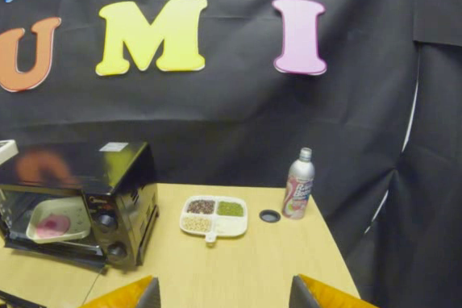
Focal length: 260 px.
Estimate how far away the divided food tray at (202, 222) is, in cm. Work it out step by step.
True span ≈ 15.9 cm
Edges: (180, 219), (247, 219)
Apparent span = 247 − 180 = 67 px
Depth = focal length × true span ÷ apparent span = 260 × 15.9 ÷ 67 = 61.7 cm
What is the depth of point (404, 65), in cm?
65.5
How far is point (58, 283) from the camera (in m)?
0.401
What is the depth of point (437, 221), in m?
0.615
